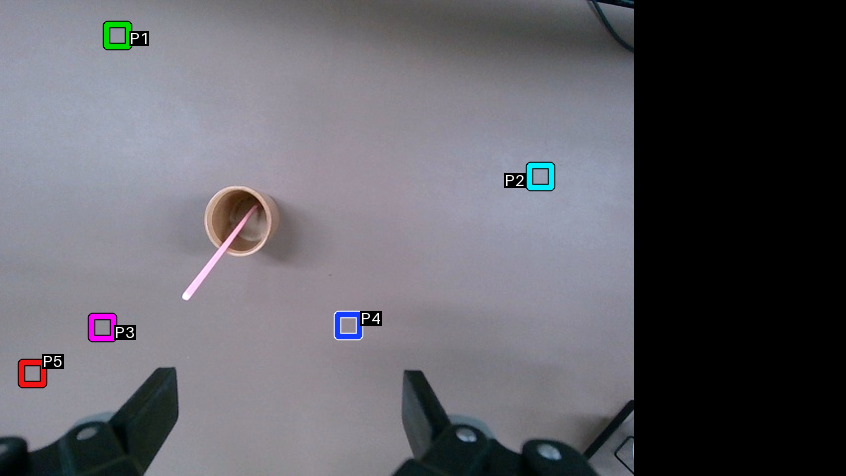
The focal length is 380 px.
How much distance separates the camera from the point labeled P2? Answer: Approx. 23.2 inches.
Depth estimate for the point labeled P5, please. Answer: Approx. 23.4 inches.
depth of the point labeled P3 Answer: Approx. 23.2 inches.
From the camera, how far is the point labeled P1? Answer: Approx. 21.7 inches.
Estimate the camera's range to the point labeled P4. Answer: Approx. 23.7 inches.
